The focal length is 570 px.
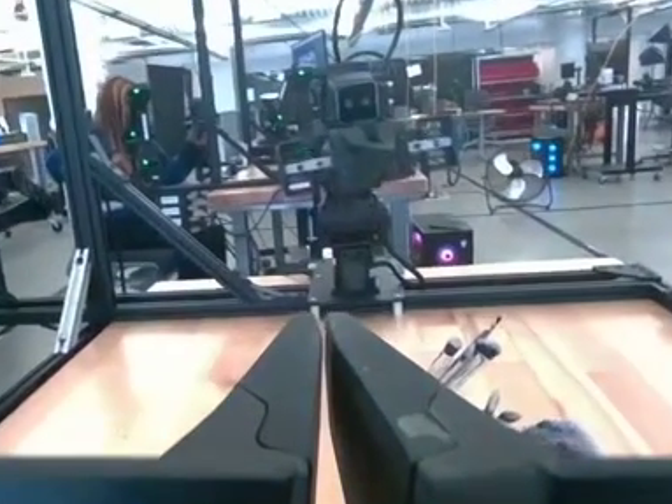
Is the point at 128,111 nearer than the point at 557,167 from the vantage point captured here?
Yes

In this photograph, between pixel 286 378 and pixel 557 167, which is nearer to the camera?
pixel 286 378

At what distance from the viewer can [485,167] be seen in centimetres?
413.5

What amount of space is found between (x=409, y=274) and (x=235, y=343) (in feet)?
0.881

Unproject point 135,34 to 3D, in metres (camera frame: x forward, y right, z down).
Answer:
(3.546, -1.293, -1.406)

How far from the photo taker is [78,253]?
74.4 cm

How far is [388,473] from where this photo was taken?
0.070 m

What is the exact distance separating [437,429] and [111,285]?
2.580 ft

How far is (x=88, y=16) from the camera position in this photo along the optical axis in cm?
341.0

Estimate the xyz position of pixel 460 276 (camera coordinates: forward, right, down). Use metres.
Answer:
(0.804, 0.167, 0.034)

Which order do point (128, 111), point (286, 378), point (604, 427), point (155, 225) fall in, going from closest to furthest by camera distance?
point (286, 378) < point (604, 427) < point (155, 225) < point (128, 111)

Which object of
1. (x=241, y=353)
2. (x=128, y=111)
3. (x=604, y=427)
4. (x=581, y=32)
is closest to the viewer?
(x=604, y=427)

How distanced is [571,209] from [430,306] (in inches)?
139.78

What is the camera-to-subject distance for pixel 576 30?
4.253 meters

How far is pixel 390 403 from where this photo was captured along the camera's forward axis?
72 mm

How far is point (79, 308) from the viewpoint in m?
0.694

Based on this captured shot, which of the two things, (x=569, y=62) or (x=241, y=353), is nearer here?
(x=241, y=353)

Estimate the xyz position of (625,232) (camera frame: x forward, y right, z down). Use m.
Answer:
(3.468, 1.650, -0.110)

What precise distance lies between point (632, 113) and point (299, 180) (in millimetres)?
4476

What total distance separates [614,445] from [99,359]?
0.517m

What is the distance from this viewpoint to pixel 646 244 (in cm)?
325.3

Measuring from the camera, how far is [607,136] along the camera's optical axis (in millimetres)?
4395

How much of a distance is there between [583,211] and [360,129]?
12.313 ft
